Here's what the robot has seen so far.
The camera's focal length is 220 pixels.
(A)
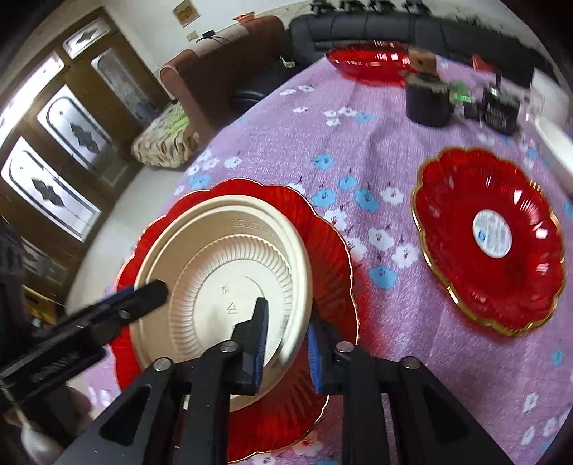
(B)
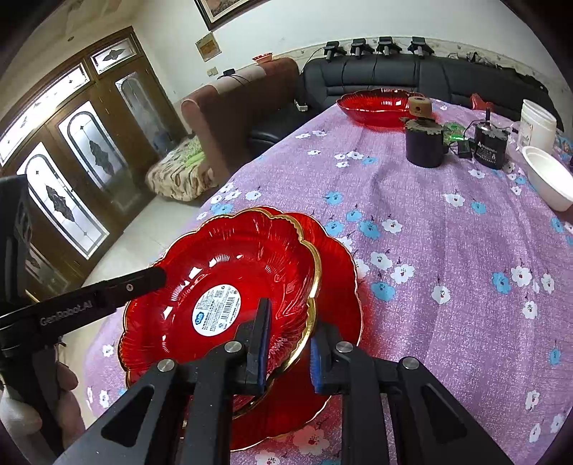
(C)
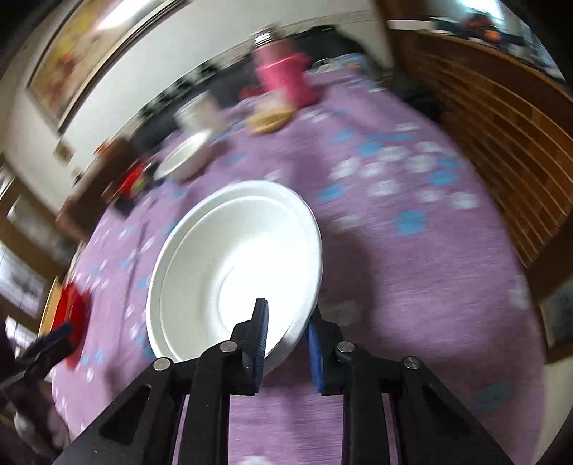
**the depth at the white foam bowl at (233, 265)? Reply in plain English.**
19.0 centimeters.

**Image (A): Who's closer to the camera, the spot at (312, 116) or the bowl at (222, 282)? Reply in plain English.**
The bowl at (222, 282), it seems.

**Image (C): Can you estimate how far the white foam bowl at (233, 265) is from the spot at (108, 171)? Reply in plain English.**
Roughly 180.8 centimeters in a straight line.

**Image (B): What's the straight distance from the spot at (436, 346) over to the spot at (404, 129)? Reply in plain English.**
It comes to 26.4 centimeters.

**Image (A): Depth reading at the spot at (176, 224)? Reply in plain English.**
The camera is 15.8 centimeters from the spot at (176, 224).

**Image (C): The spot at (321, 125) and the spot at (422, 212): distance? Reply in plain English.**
It comes to 20.6 centimeters.

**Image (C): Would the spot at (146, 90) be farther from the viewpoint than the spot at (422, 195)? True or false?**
true

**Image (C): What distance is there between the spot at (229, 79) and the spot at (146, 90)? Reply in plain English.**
Straight line: 76.9 centimeters.

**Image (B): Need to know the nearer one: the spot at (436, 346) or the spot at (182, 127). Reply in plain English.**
The spot at (436, 346) is closer.

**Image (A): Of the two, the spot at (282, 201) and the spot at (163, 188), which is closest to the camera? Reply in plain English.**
The spot at (282, 201), by the look of it.

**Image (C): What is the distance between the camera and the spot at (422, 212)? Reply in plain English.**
16.0 centimeters or so.

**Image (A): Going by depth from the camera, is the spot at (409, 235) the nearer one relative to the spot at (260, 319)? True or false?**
false

